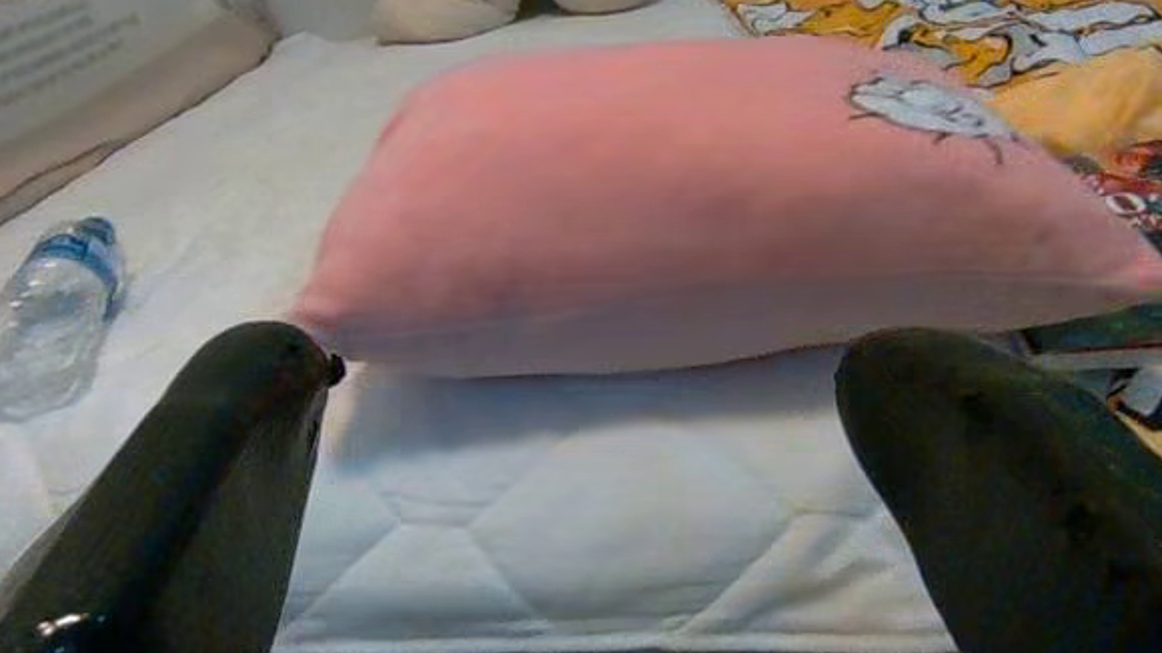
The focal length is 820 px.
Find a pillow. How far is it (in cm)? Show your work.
Pixel: (690, 193)
Edges: (325, 228), (1079, 177)
Span in the image = sqrt((1079 - 325)^2 + (228 - 177)^2) = 756 px
Physical span: about 31.6 cm
Distance = focal length * physical span / span in the image = 820 * 31.6 / 756 = 34.3 cm
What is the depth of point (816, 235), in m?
0.318
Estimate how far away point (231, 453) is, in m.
0.071
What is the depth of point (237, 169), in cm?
82.6
